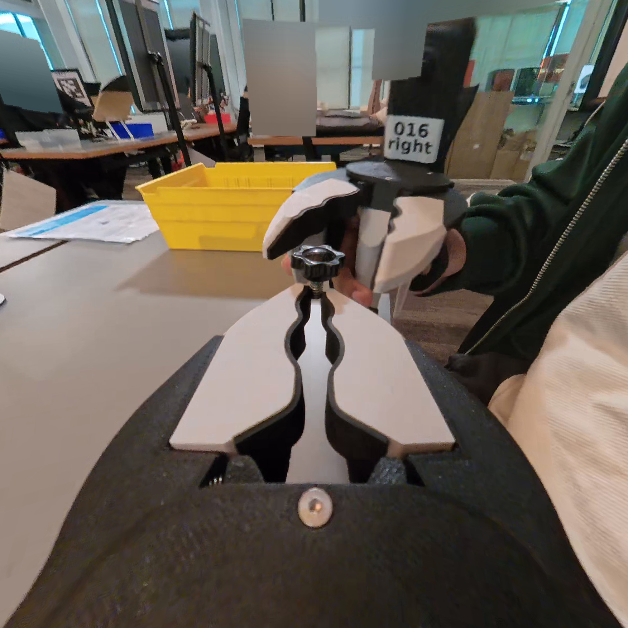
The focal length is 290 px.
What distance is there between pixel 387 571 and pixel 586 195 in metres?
0.313

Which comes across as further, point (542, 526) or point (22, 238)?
point (22, 238)

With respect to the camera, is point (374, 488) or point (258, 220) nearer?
point (374, 488)

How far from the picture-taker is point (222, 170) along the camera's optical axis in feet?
1.945

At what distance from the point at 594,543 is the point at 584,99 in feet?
2.774

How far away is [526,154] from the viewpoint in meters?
3.488

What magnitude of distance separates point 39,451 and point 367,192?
294 millimetres

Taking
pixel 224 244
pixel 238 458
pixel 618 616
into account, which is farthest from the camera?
pixel 224 244

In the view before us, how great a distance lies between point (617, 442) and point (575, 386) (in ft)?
0.138

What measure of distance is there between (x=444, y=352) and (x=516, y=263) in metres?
1.082

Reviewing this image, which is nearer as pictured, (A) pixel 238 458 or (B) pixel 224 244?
(A) pixel 238 458

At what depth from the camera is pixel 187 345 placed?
0.298 m

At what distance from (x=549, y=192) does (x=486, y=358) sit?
0.607ft

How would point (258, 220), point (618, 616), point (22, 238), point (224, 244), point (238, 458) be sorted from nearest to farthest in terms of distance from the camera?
point (238, 458) < point (618, 616) < point (258, 220) < point (224, 244) < point (22, 238)

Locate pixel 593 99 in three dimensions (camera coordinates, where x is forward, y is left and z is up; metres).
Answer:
(0.592, -0.592, 0.456)

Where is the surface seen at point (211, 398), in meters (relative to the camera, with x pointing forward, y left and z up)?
(0.075, 0.026, -0.022)

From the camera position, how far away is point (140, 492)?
5.7cm

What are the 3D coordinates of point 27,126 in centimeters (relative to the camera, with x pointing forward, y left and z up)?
(225.1, 219.2, 144.1)

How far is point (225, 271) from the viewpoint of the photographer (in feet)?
1.404

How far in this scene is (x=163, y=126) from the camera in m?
4.897

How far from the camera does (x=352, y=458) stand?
2.96 inches

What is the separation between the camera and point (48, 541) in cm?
16.8

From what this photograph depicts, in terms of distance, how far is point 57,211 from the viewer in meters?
2.215
